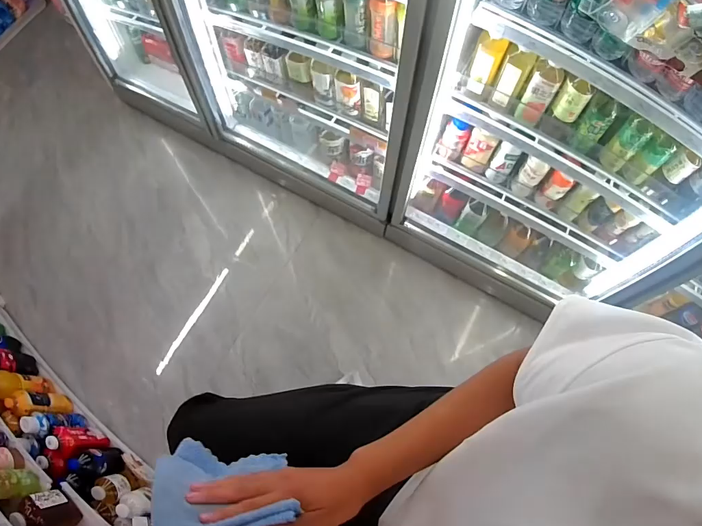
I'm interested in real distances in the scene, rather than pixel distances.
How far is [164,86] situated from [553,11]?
156.9 cm

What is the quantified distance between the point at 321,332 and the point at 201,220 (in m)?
0.579

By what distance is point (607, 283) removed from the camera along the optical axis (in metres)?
1.033

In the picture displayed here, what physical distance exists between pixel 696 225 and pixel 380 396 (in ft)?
2.418

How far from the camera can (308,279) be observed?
4.640 ft

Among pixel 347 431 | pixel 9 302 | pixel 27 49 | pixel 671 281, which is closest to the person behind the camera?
pixel 347 431

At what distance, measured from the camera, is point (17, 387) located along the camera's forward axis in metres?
0.908

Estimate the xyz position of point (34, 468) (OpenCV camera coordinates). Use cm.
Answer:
(-73.3, 51.3, 69.0)

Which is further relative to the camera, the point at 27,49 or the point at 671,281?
the point at 27,49

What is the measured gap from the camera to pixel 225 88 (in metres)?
1.260

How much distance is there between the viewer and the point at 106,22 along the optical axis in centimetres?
123.9

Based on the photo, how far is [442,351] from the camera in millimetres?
1345

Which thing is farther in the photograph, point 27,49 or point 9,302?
point 27,49

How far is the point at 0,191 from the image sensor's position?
4.902 feet

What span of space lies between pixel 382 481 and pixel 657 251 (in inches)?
32.82

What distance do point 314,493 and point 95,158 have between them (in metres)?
1.670

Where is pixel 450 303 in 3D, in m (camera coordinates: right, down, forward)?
(0.337, 0.142, 1.402)

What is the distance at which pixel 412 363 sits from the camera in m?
1.290

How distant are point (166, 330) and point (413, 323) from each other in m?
0.845

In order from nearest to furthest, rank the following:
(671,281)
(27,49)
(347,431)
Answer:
(347,431) → (671,281) → (27,49)

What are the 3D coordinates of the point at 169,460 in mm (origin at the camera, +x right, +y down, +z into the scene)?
(-198, 224, 398)

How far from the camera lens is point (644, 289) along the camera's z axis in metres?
0.929
